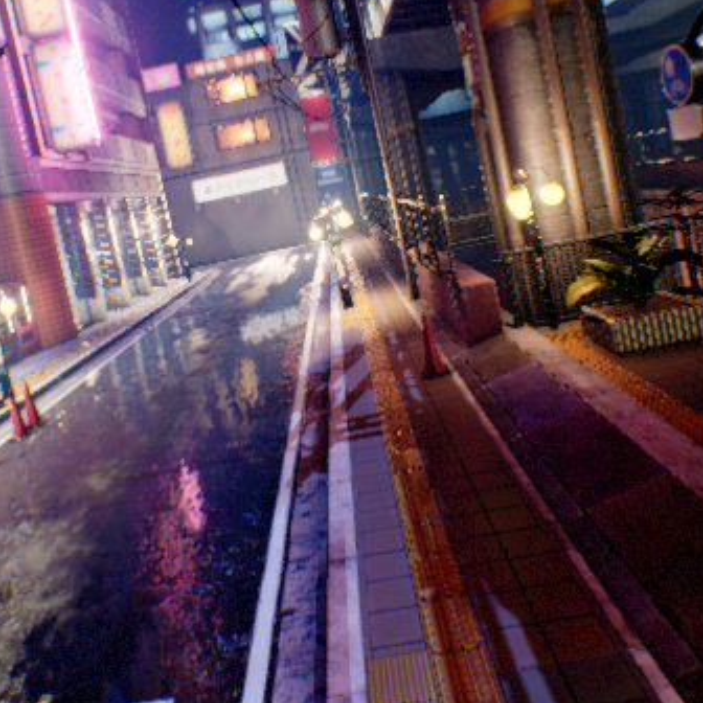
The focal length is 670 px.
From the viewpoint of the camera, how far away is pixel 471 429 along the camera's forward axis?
7.37 metres

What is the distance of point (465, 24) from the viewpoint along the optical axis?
10.5 metres

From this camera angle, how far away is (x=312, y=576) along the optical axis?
5.65m

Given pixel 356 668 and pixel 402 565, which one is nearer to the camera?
pixel 356 668

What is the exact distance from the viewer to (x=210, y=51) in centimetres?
6578

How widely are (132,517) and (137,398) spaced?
17.0 feet

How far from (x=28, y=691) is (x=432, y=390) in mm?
5433

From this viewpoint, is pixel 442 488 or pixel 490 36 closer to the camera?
pixel 442 488

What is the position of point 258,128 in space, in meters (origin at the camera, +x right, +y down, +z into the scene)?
(-6.22, -14.82, 42.12)

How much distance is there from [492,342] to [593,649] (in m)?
5.98

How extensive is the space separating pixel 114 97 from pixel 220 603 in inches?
1033

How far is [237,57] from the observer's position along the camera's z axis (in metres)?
40.3

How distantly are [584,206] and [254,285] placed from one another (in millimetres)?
16812

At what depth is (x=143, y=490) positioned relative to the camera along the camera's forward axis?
801cm

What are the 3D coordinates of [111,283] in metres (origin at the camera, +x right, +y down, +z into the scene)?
(-9.31, -2.70, 25.06)

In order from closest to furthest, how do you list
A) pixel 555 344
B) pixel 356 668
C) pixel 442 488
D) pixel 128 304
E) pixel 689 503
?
1. pixel 356 668
2. pixel 689 503
3. pixel 442 488
4. pixel 555 344
5. pixel 128 304

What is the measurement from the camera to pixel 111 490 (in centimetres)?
819

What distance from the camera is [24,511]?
807 centimetres

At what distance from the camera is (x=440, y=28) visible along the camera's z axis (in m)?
29.3

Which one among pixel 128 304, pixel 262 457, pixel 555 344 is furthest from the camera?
pixel 128 304

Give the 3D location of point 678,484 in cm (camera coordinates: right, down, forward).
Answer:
(226, 87, 515)

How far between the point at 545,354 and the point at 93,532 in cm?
556

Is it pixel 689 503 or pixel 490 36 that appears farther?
pixel 490 36
